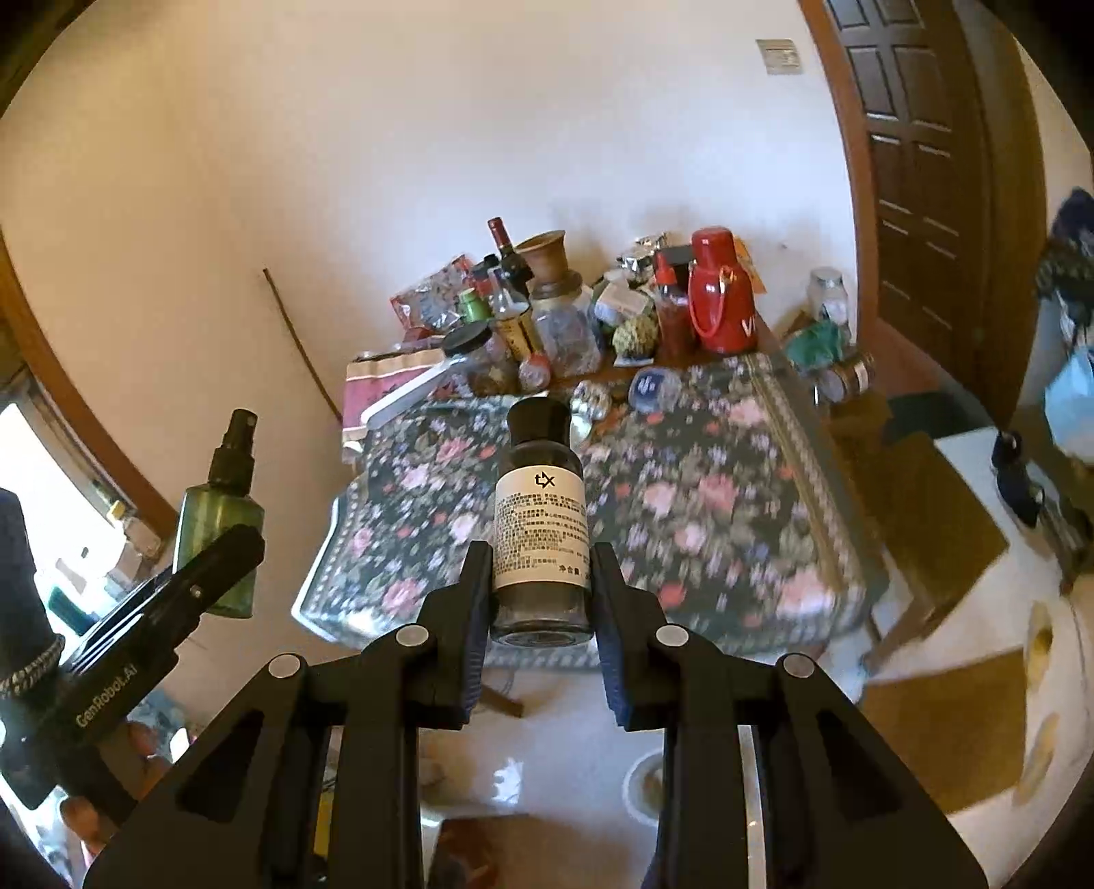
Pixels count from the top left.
Query: With pixel columns counted from the left edge, is the centre column minus the red jug's column negative or positive?
Options: positive | negative
Result: negative
Query: Drag the dark floral cloth at column 716, row 501 horizontally toward the nearest side edge of the frame. Which of its sides is at the back, right or left?
Options: left | right
Result: left
Query: In normalised coordinates running from -1 at the left edge to +1 at the right edge, is the dark floral cloth at column 716, row 501's horizontal coordinate negative or positive?
Options: negative | positive
Result: positive
Query: Measuring sideways from the red jug, which edge of the frame, right or left, could a ruler reach in the shortest distance?
Options: right | left
Result: right
